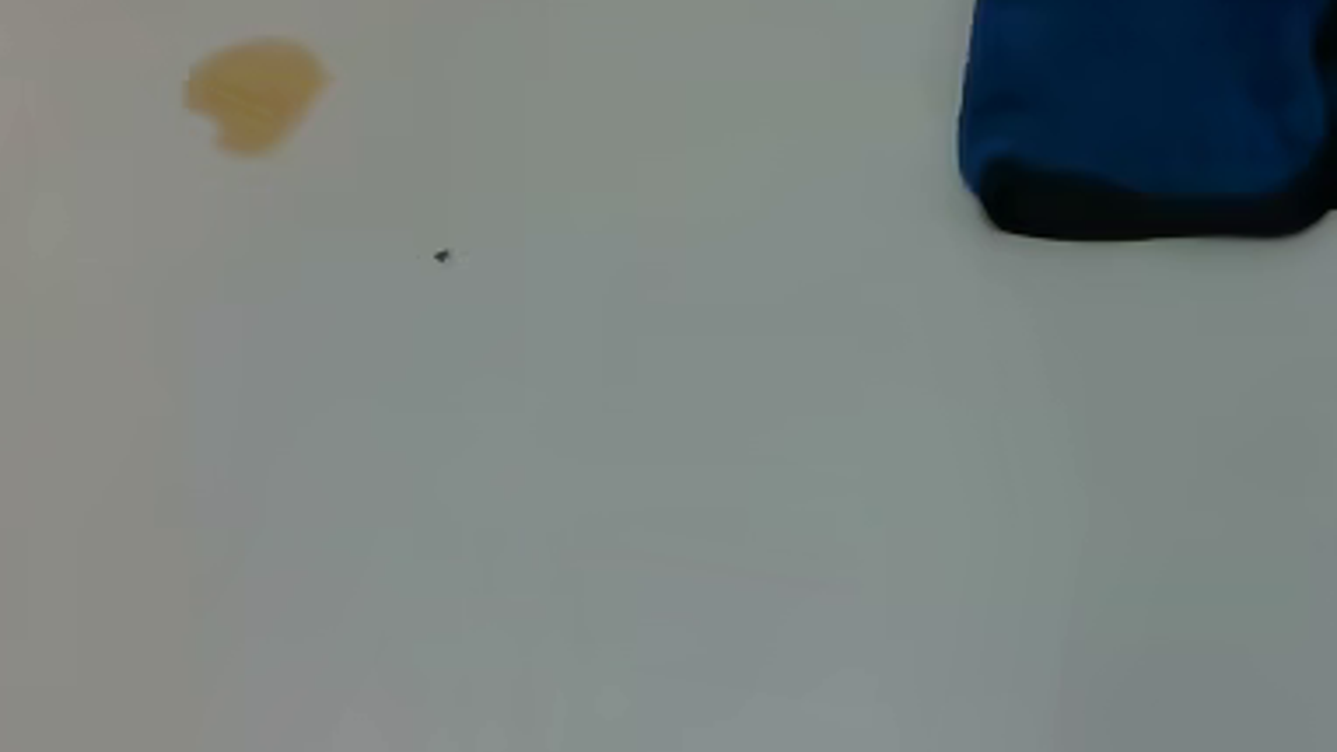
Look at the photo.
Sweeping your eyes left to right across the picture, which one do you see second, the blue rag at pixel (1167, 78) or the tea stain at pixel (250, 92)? The blue rag.
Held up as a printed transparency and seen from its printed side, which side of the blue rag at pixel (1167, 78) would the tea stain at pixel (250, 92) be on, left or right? Left.
